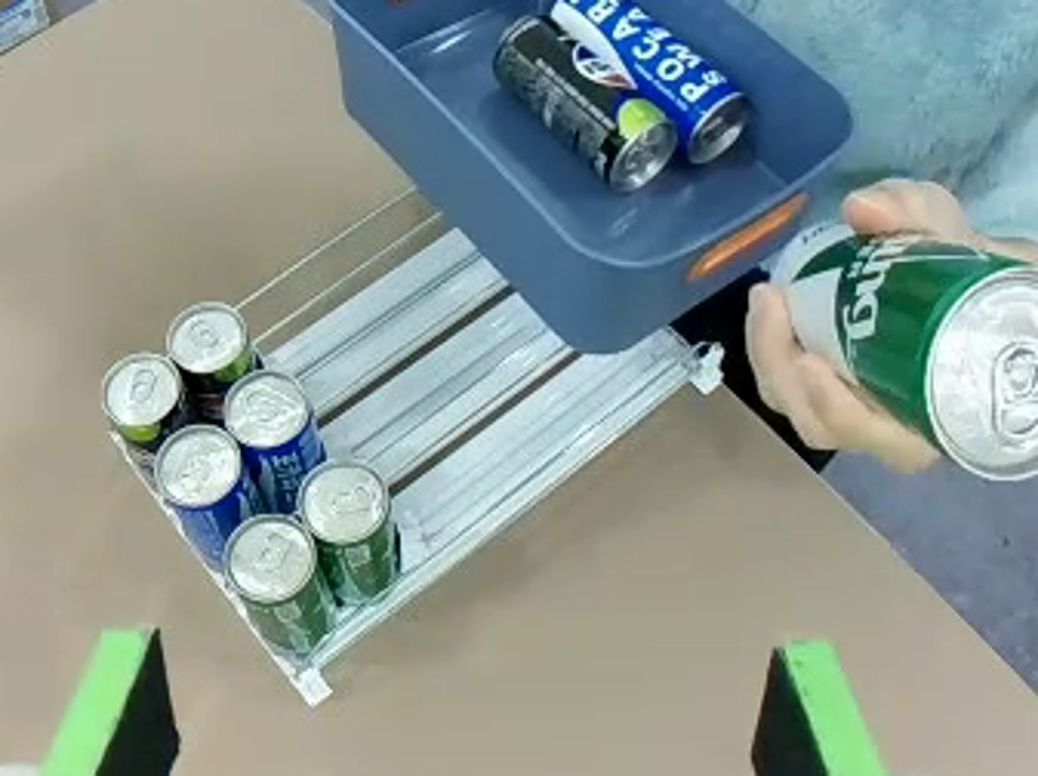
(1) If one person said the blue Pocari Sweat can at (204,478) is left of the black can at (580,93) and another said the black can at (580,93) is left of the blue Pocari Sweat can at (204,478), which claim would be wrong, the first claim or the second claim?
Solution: the second claim
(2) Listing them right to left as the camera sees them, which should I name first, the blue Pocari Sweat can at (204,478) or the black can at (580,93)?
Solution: the black can
